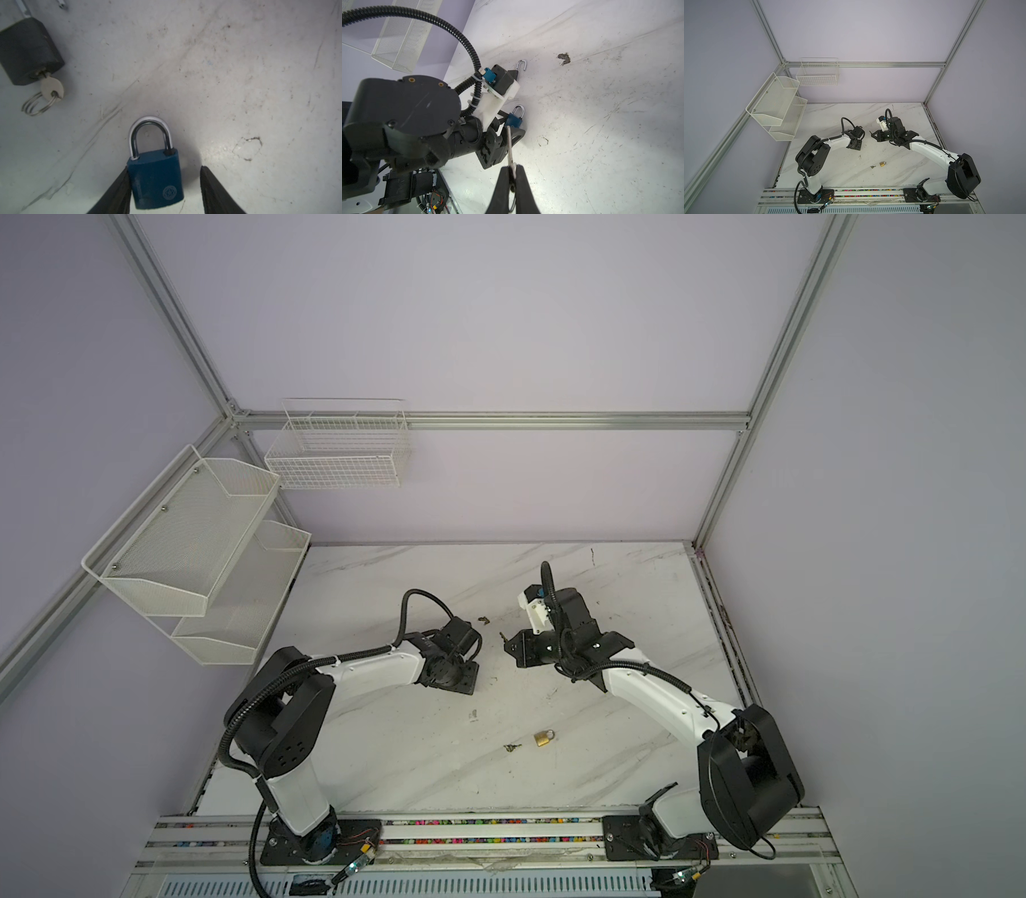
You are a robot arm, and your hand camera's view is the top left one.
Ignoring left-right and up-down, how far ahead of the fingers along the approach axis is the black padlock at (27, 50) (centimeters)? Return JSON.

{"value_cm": 2.2}

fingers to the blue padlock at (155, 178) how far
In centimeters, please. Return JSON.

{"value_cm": 1.5}

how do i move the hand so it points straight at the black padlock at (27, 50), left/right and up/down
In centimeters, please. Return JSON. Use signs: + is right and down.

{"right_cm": -8.8, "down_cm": -8.3}

